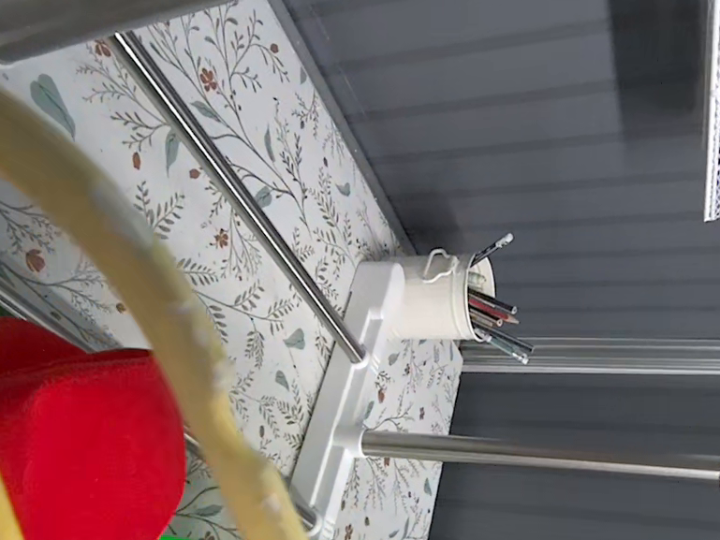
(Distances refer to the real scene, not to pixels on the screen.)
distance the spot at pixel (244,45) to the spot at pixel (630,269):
49.1 centimetres
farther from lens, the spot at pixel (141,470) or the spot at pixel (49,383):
the spot at pixel (141,470)
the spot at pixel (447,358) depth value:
88.6 centimetres
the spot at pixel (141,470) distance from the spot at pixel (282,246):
30.1 centimetres
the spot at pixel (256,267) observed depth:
53.8 centimetres
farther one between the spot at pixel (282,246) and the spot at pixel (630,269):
the spot at pixel (630,269)
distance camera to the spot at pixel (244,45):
54.5 centimetres
